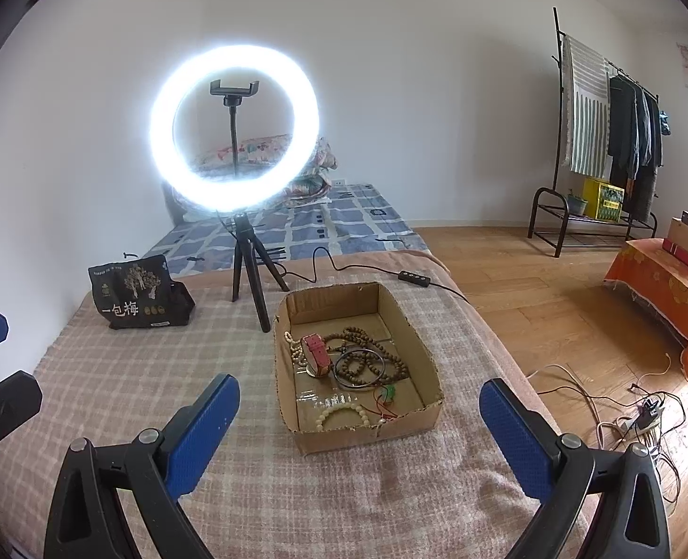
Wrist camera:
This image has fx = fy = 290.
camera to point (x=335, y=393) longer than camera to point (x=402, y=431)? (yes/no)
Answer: yes
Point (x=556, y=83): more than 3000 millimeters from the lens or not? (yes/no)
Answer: no
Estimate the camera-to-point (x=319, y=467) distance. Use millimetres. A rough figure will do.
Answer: About 267 millimeters.
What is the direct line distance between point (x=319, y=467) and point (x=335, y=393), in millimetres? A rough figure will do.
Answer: The distance is about 104 millimeters.
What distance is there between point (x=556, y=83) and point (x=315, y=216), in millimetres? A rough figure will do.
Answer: I get 2084 millimeters.
